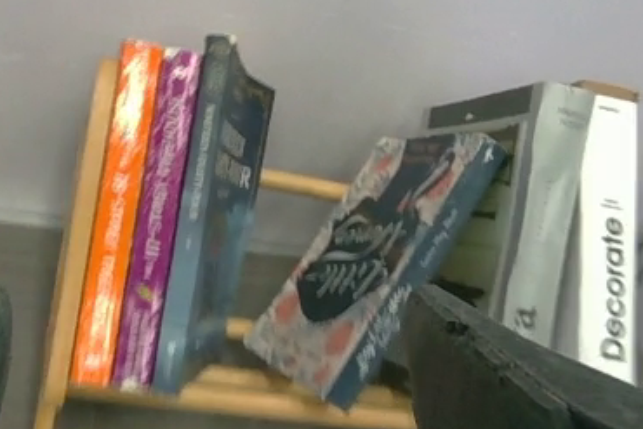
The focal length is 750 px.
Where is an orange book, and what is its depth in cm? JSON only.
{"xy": [91, 365], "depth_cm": 41.8}
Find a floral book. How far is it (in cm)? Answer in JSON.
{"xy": [322, 334], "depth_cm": 49.8}
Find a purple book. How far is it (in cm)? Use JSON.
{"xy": [164, 178], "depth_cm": 42.5}
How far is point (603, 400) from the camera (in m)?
0.09
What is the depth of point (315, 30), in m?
0.57
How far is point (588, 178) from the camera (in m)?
0.46
